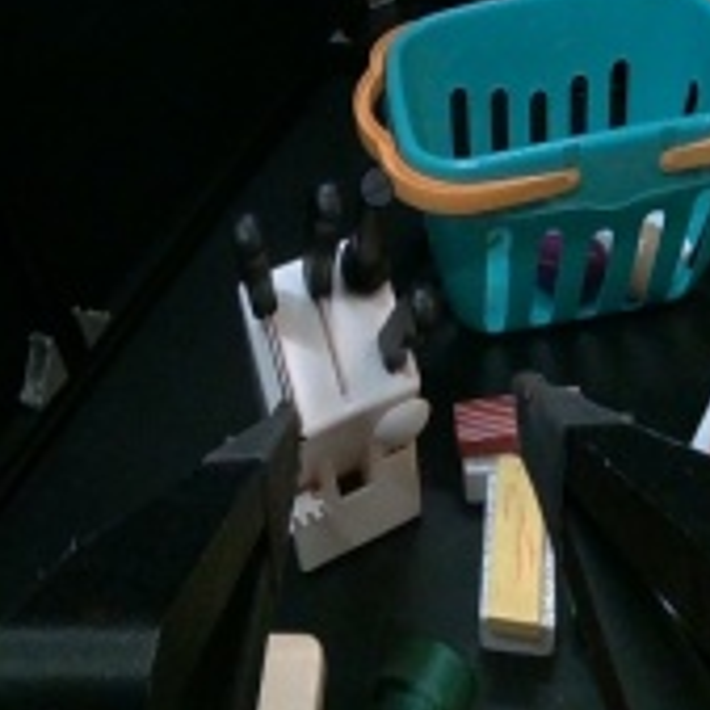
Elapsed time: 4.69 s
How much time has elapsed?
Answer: The elapsed time is 4.69 seconds.
How far apart are the spot at pixel <485, 98> and the white knife block located at <329, 405> in real space, point to point? Answer in a sentence.
Answer: Measured point to point, the spot at pixel <485, 98> and the white knife block located at <329, 405> are 11.0 inches apart.
How much farther off is the spot at pixel <77, 35> than the white knife block located at <329, 405>? Answer in a sentence.
Answer: The depth of the spot at pixel <77, 35> exceeds that of the white knife block located at <329, 405> by 6.7 inches.
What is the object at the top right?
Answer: A teal basket with orange handles
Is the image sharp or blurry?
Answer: Somewhat blurry
ok so the spot at pixel <485, 98> and the spot at pixel <527, 258>, which one is further away from the camera in this shot
Answer in a sentence.
Answer: Given the spot at pixel <485, 98> and the spot at pixel <527, 258>, the farther one from the lens is the spot at pixel <485, 98>.
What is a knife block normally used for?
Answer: Storing kitchen knives
